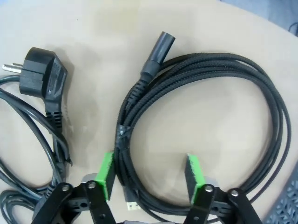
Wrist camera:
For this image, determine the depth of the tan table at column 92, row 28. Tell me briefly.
About 0.110 meters.
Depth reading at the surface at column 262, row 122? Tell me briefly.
0.133 meters, roughly.
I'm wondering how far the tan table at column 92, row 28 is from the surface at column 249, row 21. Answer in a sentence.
It comes to 0.125 meters.
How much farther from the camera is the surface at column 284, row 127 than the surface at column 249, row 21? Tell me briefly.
0.029 meters more distance.
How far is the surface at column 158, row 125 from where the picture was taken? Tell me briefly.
Roughly 0.134 meters from the viewpoint.
